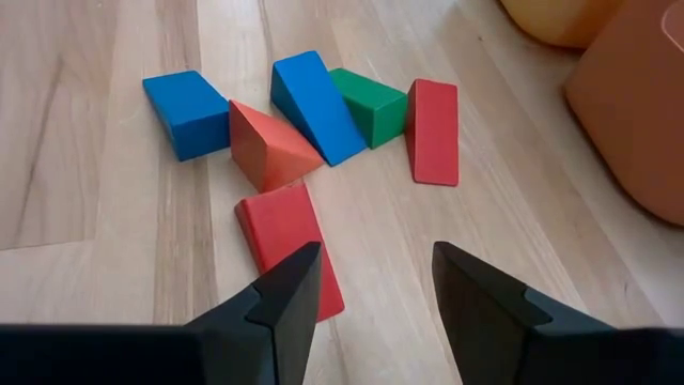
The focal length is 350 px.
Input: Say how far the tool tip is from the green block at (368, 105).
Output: 11 cm
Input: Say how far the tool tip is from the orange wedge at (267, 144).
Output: 7 cm
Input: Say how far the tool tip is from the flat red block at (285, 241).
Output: 5 cm
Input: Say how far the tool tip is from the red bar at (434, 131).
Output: 12 cm
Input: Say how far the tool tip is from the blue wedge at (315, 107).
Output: 11 cm
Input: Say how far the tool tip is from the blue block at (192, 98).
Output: 12 cm
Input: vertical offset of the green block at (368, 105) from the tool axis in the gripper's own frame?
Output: up by 3 cm
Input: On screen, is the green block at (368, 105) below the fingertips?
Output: no
